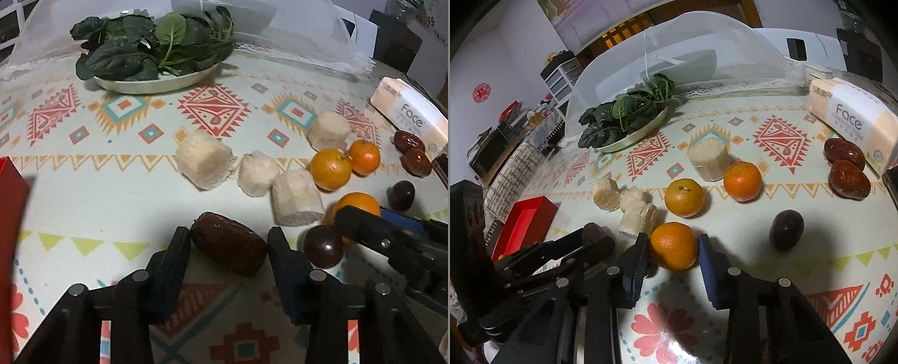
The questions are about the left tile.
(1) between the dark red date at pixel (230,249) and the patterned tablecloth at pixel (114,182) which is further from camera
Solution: patterned tablecloth
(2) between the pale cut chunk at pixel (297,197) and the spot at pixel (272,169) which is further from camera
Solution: spot at pixel (272,169)
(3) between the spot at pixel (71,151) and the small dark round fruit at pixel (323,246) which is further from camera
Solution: spot at pixel (71,151)
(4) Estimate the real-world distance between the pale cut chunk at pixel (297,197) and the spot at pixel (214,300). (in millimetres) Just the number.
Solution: 77
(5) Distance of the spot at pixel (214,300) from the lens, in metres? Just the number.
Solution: 0.112
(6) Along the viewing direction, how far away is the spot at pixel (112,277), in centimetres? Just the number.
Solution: 11.0
